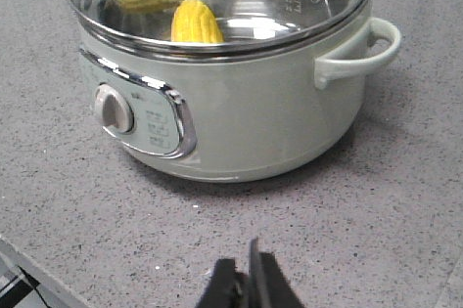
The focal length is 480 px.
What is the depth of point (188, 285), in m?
0.349
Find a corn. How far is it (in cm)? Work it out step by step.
Position in the image: (194, 25)
Endpoints: (173, 20), (215, 20)
Apparent size = 215 - 173 = 42 px
Actual size ≈ 3.9 cm
Distance from the camera = focal length × actual size / apparent size = 480 × 3.9 / 42 = 44.6 cm
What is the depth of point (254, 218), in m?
0.388
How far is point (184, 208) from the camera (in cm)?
40.0
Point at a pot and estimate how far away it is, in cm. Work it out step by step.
Position in the image: (244, 109)
Endpoints: (80, 60), (392, 60)
Apparent size = 392 - 80 = 312 px
Actual size ≈ 22.7 cm
Distance from the camera = focal length × actual size / apparent size = 480 × 22.7 / 312 = 34.9 cm
